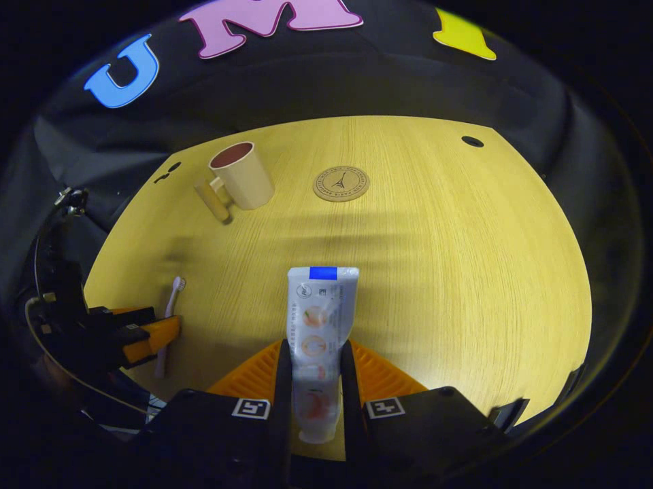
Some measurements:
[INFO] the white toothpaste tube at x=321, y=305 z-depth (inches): 4.9
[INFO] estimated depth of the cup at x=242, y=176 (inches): 11.8
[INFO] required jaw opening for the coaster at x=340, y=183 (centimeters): 8.8
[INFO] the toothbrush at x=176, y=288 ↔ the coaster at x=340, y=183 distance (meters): 0.323
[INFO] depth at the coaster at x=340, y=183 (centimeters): 33.1
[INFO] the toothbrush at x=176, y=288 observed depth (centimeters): 28.9
